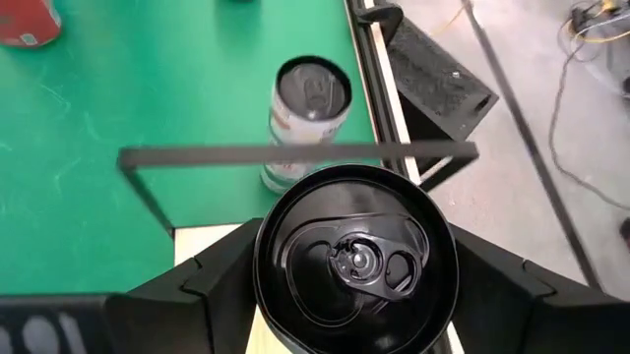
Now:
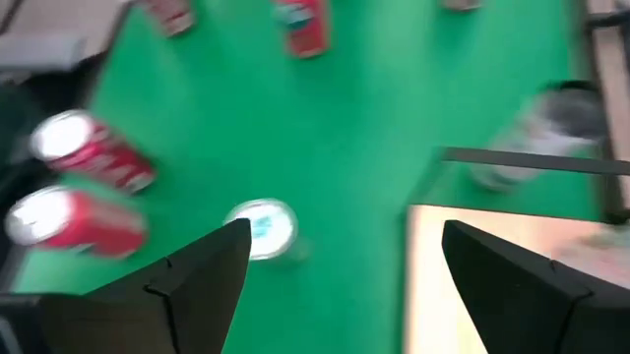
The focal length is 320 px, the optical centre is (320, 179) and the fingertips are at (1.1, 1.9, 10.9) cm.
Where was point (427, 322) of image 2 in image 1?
out of view
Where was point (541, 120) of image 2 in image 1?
[278, 105]
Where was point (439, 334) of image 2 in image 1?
out of view
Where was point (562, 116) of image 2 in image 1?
[296, 98]
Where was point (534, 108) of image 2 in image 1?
[276, 93]
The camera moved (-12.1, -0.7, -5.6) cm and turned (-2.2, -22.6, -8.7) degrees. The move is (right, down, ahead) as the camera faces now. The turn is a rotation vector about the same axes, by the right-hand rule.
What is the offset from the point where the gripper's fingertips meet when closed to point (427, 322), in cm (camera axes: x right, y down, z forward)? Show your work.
Match in image 1: out of view, so can't triangulate
Depth by eye ≈ 30.1 cm
Right of the camera = (x - centre x) * depth / focal length = (427 - 320) * 30.1 / 320 = 10.1 cm
Down from the camera = (y - centre y) * depth / focal length = (322 - 179) * 30.1 / 320 = 13.5 cm
Offset = (right, down, depth) - fingertips = (10.1, 13.5, 30.1) - (1.1, 1.9, 10.9) = (9.0, 11.6, 19.2) cm
Between the fingers? no
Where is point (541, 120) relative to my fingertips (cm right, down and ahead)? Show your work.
Match in image 1: (278, 105)
Lens distortion: small
Without the rotation = (278, 105) rotated by (2.2, 22.6, 8.7) degrees = (420, 93)
Shift in x = 420 - 541 = -121 px
Pixels from centre = 420 - 320 = 100 px
Depth = (focal length * move right - pixels from centre * move ahead) / shift = (320 * (-12.1) - 100 * (-5.6)) / (-121) = (-3872 - (-560)) / (-121) = -3312 / (-121) = 27.4 cm
Right of the camera ≈ 19.2 cm
Down from the camera ≈ -5.2 cm
Offset = (right, down, depth) - fingertips = (19.2, -5.2, 27.4) - (1.1, 1.9, 10.9) = (18.1, -7.1, 16.5) cm
Between the fingers? no
